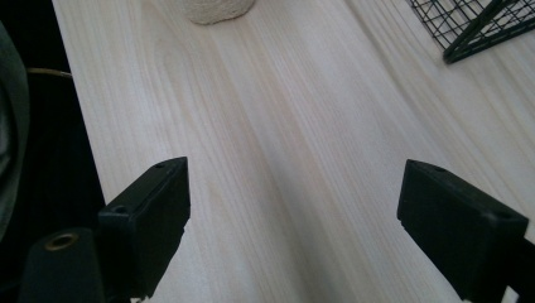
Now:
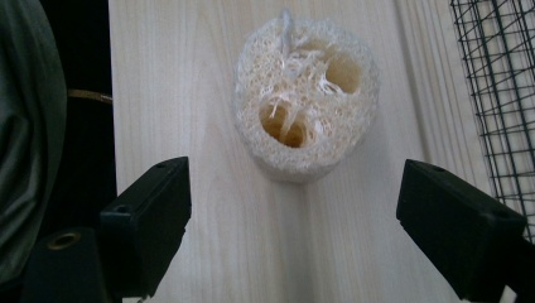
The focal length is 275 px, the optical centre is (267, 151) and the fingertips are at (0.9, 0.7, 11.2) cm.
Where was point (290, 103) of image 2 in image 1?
out of view
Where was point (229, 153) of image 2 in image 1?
[165, 20]
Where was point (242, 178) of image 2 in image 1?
[182, 33]
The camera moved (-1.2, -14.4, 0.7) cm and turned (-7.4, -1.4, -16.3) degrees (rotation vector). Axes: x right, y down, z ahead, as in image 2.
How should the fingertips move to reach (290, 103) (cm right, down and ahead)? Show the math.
In image 1: out of view, so can't triangulate
Estimated depth ~ 10.7 cm
Right of the camera = (x - centre x) * depth / focal length = (290 - 267) * 10.7 / 275 = 0.9 cm
Down from the camera = (y - centre y) * depth / focal length = (103 - 151) * 10.7 / 275 = -1.9 cm
From the fingertips = (right, down, depth) - fingertips = (0.9, -1.9, 10.7) - (0.9, 0.7, 11.2) = (0.0, -2.6, -0.5) cm
Between the fingers? no
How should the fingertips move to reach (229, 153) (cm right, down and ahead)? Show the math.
In image 1: (165, 20)
Lens distortion: small
Without the rotation = (165, 20) rotated by (7.4, 1.4, 16.3) degrees = (214, -50)
Shift in y = -50 - 153 = -203 px
Pixels from centre = -50 - 151 = -201 px
Depth = (focal length * move down - pixels from centre * move ahead) / shift = (275 * (-14.4) - (-201) * 0.7) / (-203) = (-3960 - (-140.7)) / (-203) = -3819.3 / (-203) = 18.8 cm
Right of the camera = (x - centre x) * depth / focal length = (229 - 267) * 18.8 / 275 = -2.6 cm
Down from the camera = (y - centre y) * depth / focal length = (153 - 151) * 18.8 / 275 = 0.1 cm
From the fingertips = (right, down, depth) - fingertips = (-2.6, 0.1, 18.8) - (0.9, 0.7, 11.2) = (-3.5, -0.6, 7.6) cm
Between the fingers? no
